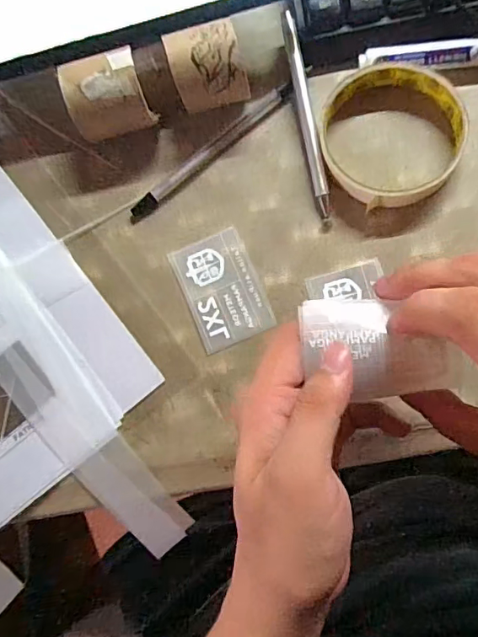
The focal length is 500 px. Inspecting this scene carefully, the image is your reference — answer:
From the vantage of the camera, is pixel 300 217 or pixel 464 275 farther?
pixel 300 217

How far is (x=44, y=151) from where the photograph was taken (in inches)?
12.98

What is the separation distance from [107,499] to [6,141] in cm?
23.1

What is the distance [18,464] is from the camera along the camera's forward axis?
303mm

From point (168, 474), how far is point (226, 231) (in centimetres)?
14.8

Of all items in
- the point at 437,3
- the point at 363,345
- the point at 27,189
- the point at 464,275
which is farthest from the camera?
the point at 27,189

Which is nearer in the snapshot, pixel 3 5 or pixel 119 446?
pixel 119 446

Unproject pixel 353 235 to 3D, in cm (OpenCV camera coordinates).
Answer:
(7.0, -4.9, 29.2)

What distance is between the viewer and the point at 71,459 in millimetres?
300

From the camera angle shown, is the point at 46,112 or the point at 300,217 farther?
the point at 46,112

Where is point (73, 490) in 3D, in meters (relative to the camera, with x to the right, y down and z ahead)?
(-0.093, 0.100, 0.300)

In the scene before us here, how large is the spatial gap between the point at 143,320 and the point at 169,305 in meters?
0.018

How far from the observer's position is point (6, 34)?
1.145 feet

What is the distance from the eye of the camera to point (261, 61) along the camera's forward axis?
0.310m

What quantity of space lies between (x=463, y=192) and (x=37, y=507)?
1.018ft

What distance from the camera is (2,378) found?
311mm

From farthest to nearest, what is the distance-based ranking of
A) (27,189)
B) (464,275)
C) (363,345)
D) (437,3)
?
(27,189)
(437,3)
(363,345)
(464,275)

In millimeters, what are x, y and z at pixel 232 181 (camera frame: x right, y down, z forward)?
(-2, -84, 309)

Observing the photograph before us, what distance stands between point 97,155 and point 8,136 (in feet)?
0.189

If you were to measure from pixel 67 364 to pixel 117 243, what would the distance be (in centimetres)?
7.8

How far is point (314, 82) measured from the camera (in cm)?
30.0

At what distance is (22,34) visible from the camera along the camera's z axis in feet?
1.171

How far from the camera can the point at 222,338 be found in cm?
29.8
